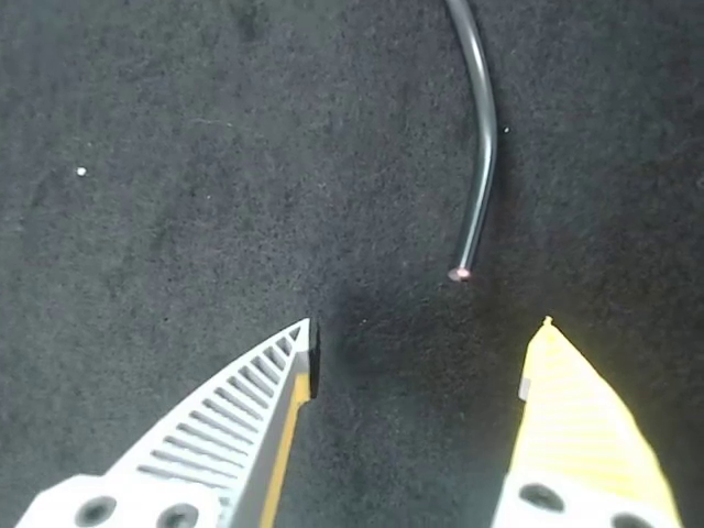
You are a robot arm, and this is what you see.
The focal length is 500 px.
### is point [253, 425] nearer to camera compared to point [415, 325]
Yes

### How far away from the viewer does point [593, 361] sit in centimeters?
11.9

### what depth is point [510, 35] at
Measure in centimeters.
11.7

### From the camera, how far is point [257, 53] in centimeters?
12.4

### Is point [378, 371] or is point [541, 510] the farther one from the camera?
point [378, 371]

